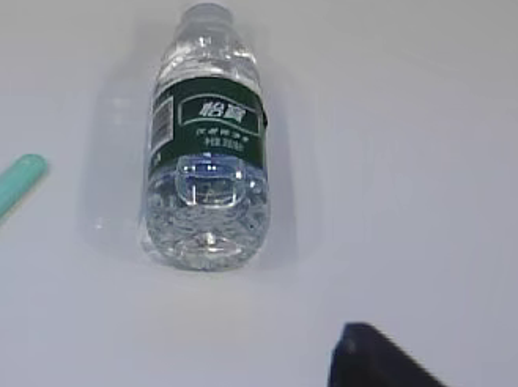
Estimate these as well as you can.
Q: Figure out the distance from the fingertips to the bottle.
A: about 0.252 m
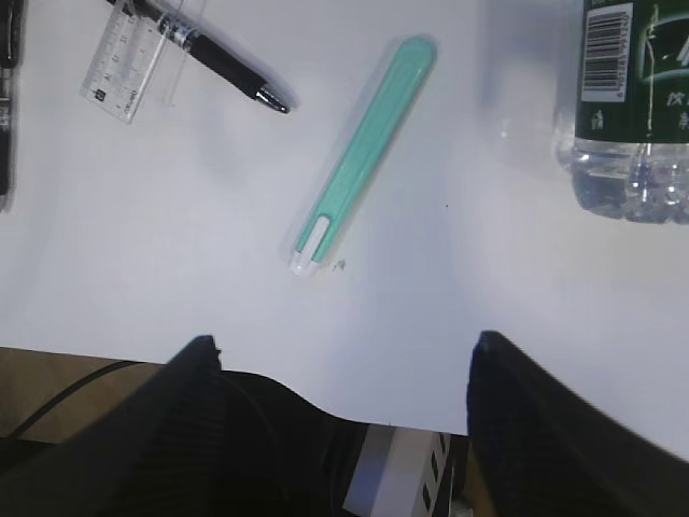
Q: Figure out the distance from the fingertips to the bottle at (635, 97).
A: about 0.133 m
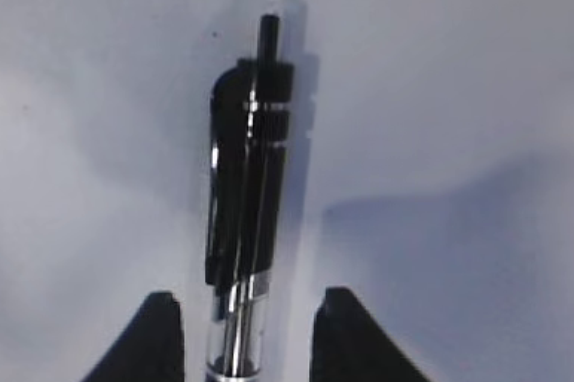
Q: Figure out the distance from the fingertips to the pen.
A: about 0.025 m
